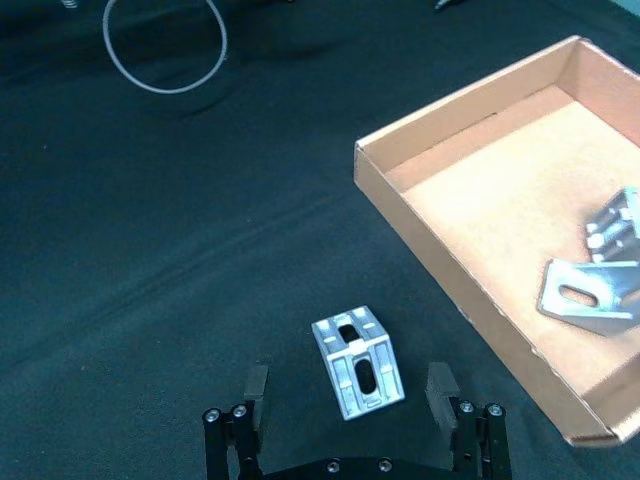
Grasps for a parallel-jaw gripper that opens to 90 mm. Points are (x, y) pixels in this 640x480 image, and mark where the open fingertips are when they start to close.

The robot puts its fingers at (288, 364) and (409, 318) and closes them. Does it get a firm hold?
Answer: Yes

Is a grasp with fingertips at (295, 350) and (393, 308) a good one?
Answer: Yes

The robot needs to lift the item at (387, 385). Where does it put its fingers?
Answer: [[307, 375], [403, 341]]

